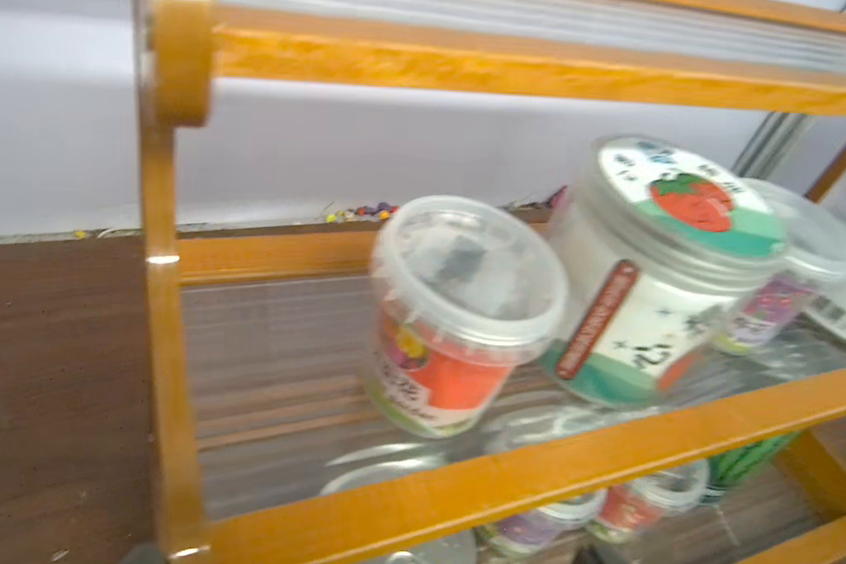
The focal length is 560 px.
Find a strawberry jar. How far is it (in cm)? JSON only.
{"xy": [667, 239], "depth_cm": 20.1}
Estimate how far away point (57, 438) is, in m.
0.34
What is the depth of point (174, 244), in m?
0.21
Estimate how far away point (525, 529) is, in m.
0.31
